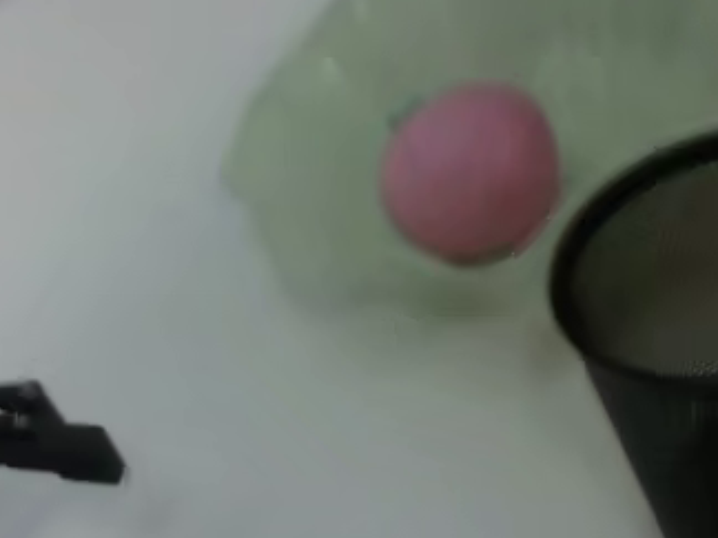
From the viewpoint of this photo, the spot at (162, 311) is 55.8 centimetres away.
Between the spot at (530, 257) and the spot at (182, 164), the one more in the foreground is the spot at (530, 257).
Looking through the camera, the spot at (78, 34) is about 79.1 centimetres away.
The depth of the spot at (142, 38) is 75.3 centimetres.
The camera sees the spot at (575, 311) at a depth of 31.2 centimetres.
The estimated depth of the spot at (515, 282) from the camera is 45.0 centimetres.
The straight-line distance between the spot at (515, 282) and the spot at (182, 164) is 23.7 centimetres.
The distance separating the spot at (162, 311) and the spot at (575, 311) is roughly 27.9 centimetres.
